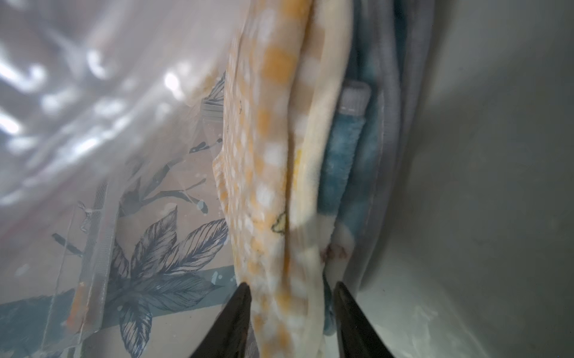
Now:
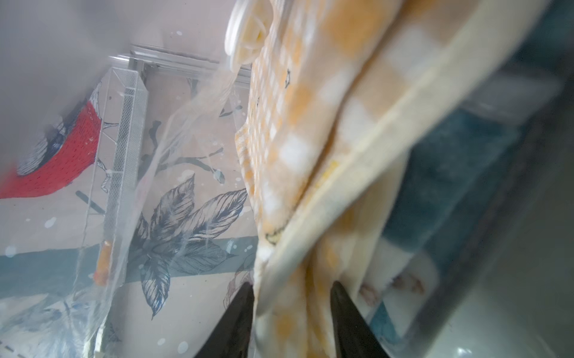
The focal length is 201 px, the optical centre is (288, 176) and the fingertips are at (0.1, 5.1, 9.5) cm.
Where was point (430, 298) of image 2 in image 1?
[350, 259]
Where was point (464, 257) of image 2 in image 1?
[366, 223]
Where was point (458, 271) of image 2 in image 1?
[364, 233]
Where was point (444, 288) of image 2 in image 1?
[358, 249]
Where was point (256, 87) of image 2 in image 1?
[226, 118]
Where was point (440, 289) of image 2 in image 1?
[355, 250]
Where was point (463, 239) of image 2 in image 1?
[362, 209]
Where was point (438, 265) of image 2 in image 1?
[352, 232]
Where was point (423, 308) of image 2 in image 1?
[346, 269]
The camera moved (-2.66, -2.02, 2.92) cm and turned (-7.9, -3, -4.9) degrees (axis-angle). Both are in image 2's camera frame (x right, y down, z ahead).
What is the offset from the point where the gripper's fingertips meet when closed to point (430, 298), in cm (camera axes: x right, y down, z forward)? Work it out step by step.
Same point in image 1: (350, 259)
Lens distortion: small
With the camera's turn undone = (350, 259) rotated by (7.9, 3, 4.9) degrees = (352, 234)
Shift in x = 352 − 430 = -78 px
Pixels from centre = 352 − 288 = 64 px
Depth = (focal length × move right − pixels from centre × move ahead) / shift = (201 × (-2.66) − 64 × 2.92) / (-78) = (-534.66 − 186.88) / (-78) = -721.54 / (-78) = 9.3 cm
Right of the camera ≈ 6.5 cm
Down from the camera ≈ 5.2 cm
Offset = (right, down, depth) − fingertips = (6.5, 5.2, 9.3) − (0.1, 5.1, 9.5) = (6.4, 0.1, -0.2) cm
Is that point where the fingertips would close? no
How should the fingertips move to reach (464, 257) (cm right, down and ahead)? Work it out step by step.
Same point in image 1: (366, 223)
Lens distortion: small
With the camera's turn undone = (366, 223) rotated by (7.9, 3, 4.9) degrees = (373, 202)
Shift in x = 373 − 464 = -91 px
Pixels from centre = 373 − 288 = 85 px
Depth = (focal length × move right − pixels from centre × move ahead) / shift = (201 × (-2.66) − 85 × 2.92) / (-91) = (-534.66 − 248.2) / (-91) = -782.86 / (-91) = 8.6 cm
Right of the camera ≈ 7.6 cm
Down from the camera ≈ 3.3 cm
Offset = (right, down, depth) − fingertips = (7.6, 3.3, 8.6) − (0.1, 5.1, 9.5) = (7.5, -1.8, -0.9) cm
Is that point where the fingertips would close? no
